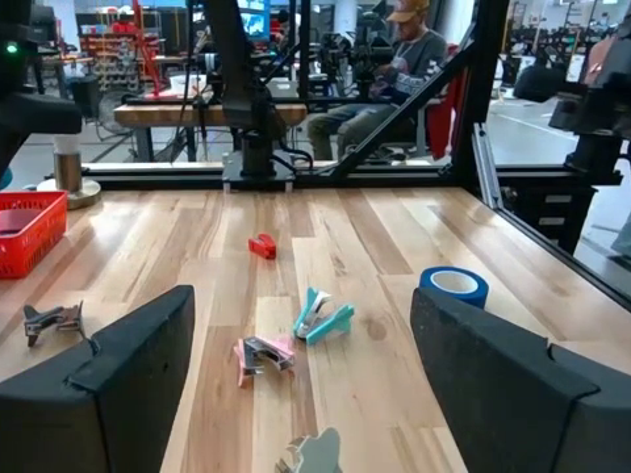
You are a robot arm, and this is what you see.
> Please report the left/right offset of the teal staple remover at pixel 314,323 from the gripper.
32 millimeters right.
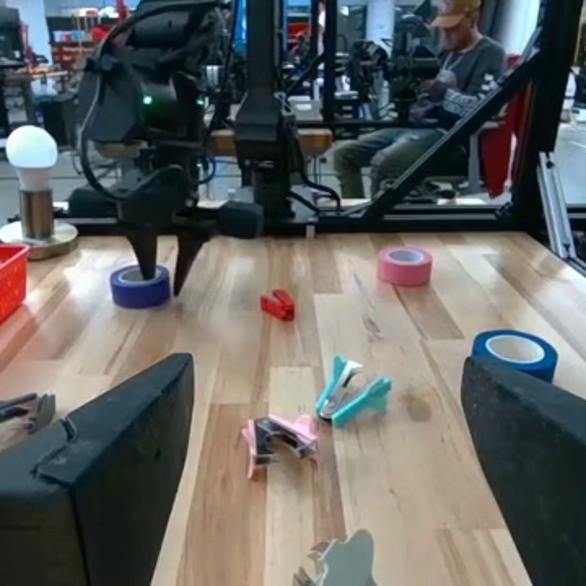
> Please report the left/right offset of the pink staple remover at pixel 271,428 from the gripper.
19 millimeters left.
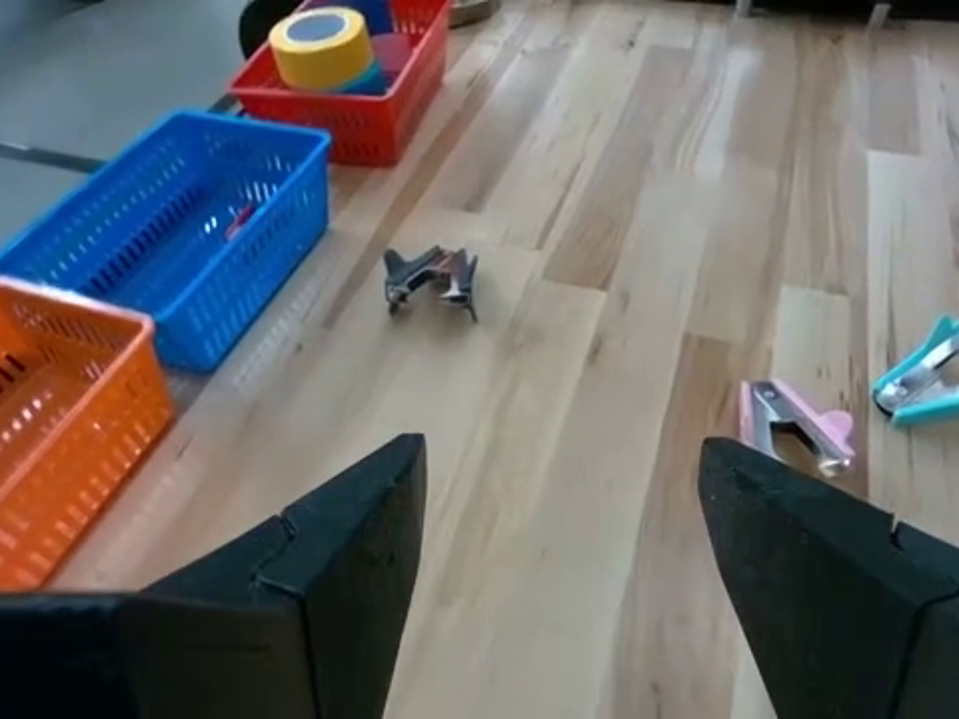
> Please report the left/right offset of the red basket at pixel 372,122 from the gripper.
97 millimeters left.
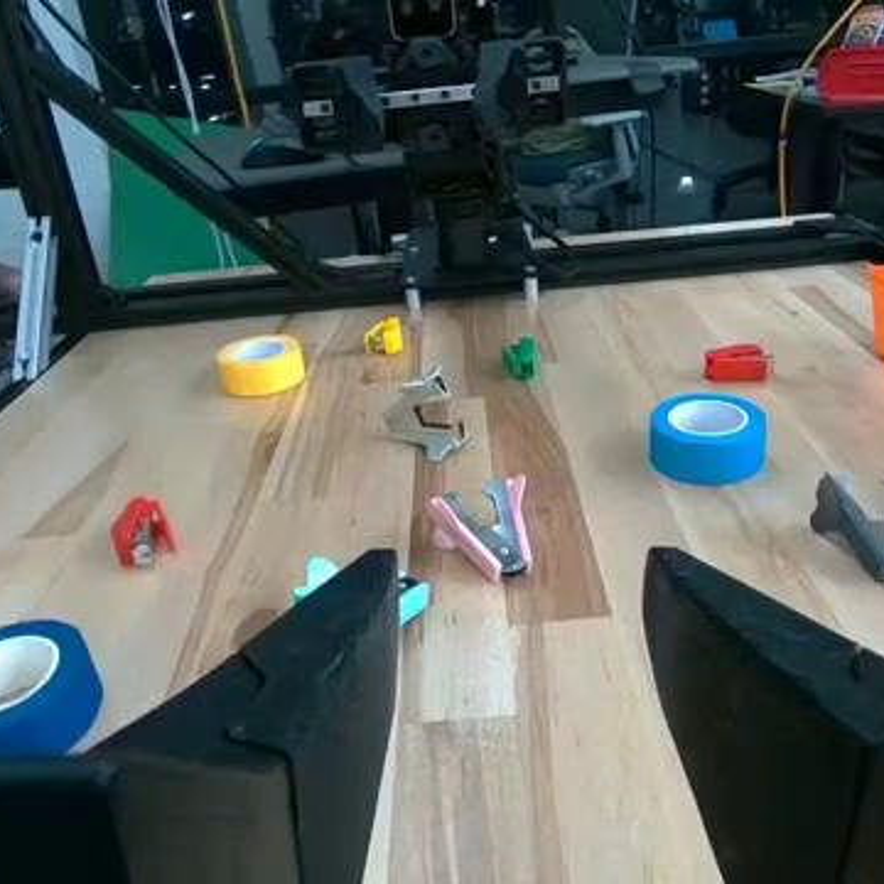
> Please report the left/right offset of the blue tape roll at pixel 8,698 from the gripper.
180 millimeters left.
